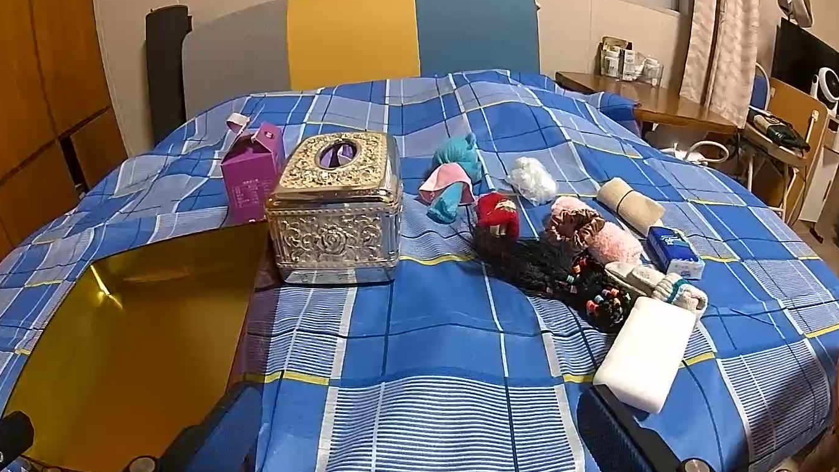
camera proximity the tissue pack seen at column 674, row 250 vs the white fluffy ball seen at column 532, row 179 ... tissue pack
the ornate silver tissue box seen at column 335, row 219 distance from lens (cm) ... 31.7
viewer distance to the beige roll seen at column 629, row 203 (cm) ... 44.8
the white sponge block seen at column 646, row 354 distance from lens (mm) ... 241
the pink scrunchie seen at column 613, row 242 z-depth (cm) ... 36.6
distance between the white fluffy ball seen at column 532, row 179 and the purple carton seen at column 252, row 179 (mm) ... 342
